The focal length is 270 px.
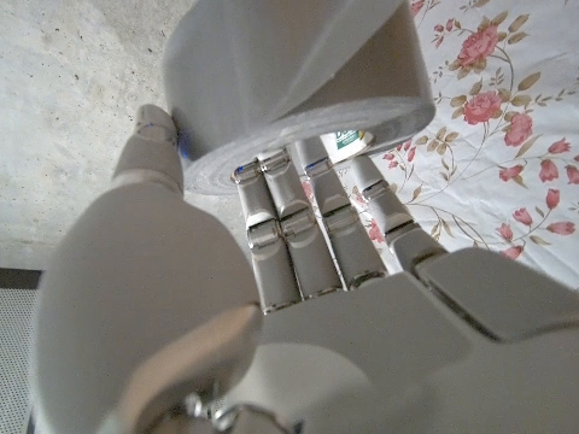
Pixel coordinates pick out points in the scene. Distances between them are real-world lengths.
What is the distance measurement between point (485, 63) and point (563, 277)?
1.031 feet

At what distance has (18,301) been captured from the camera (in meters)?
0.945

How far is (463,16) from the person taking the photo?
0.507 m

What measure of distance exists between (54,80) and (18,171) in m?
0.310

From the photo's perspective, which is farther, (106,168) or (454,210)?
(106,168)

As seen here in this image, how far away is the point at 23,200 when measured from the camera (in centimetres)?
77.4

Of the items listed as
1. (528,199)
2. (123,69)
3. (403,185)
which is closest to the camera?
(528,199)

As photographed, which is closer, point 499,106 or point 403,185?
point 499,106

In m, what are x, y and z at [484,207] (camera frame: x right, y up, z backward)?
(0.287, 0.012, -0.431)

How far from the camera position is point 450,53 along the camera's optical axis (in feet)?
1.686

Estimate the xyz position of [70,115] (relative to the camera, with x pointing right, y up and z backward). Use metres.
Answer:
(-0.578, 0.247, -0.660)

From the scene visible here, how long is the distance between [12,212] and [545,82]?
1.312 metres

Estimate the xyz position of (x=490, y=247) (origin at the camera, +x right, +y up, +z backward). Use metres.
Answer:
(0.286, -0.041, -0.415)

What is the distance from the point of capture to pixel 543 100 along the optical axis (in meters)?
0.402

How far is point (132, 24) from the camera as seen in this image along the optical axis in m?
0.583

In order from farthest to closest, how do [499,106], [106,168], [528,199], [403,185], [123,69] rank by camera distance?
[106,168] > [123,69] > [403,185] > [499,106] > [528,199]

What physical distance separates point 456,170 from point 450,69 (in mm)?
174

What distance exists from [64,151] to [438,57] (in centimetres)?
94.2

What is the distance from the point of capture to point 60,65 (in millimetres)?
583

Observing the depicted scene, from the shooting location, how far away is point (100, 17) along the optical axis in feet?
1.820

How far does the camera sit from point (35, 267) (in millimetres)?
979

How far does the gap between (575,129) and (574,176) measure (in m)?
0.055

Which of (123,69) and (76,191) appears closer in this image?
(123,69)
